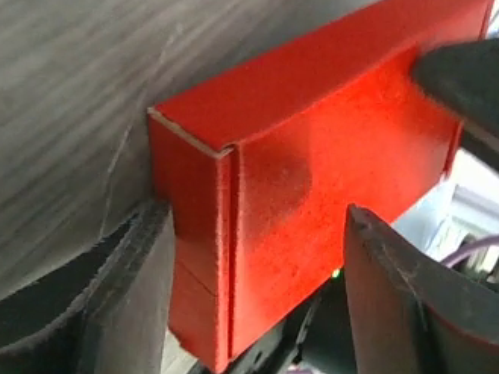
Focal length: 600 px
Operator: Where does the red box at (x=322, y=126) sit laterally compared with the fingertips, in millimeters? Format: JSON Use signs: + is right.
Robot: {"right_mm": 16}
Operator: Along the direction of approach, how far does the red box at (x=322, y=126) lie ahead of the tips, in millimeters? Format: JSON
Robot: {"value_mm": 17}
